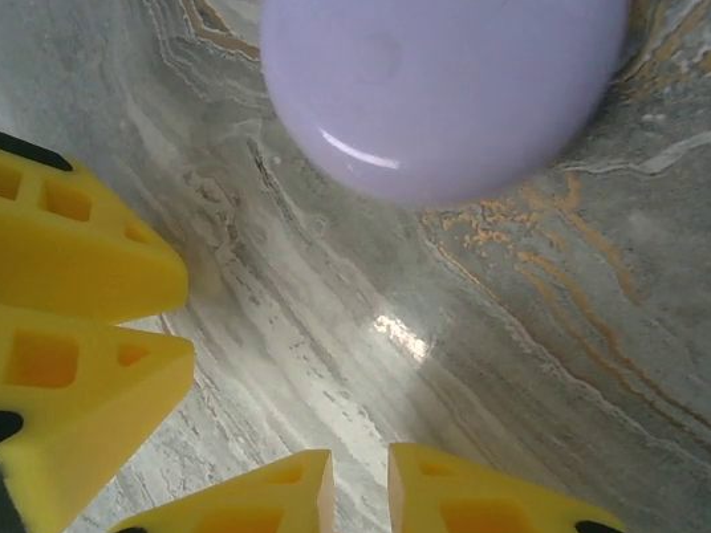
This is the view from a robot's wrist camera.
What distance is the surface at [653, 230] from the camera at? Roughly is fine.
=> 7 cm
What distance is there between the surface at [630, 473] and the surface at [122, 105]? Roughly is fine.
=> 14 cm
Can you tell me whether the surface at [122, 105] or the surface at [630, 473] is closer to the camera?
=> the surface at [630, 473]
